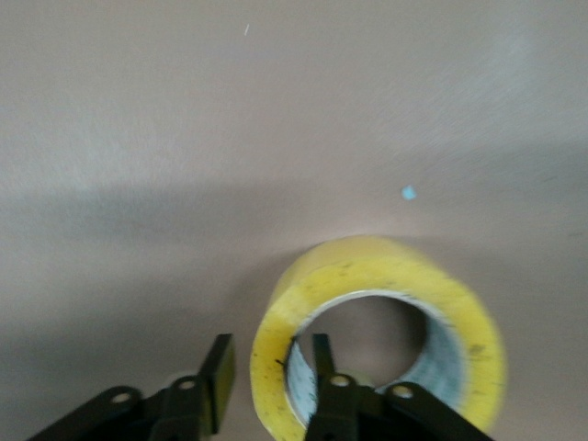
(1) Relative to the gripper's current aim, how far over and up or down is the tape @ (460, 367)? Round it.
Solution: Needs 3 in to the right and 0 in down to point at the tape @ (460, 367).
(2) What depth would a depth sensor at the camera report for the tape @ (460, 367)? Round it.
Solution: Maybe 6 in.
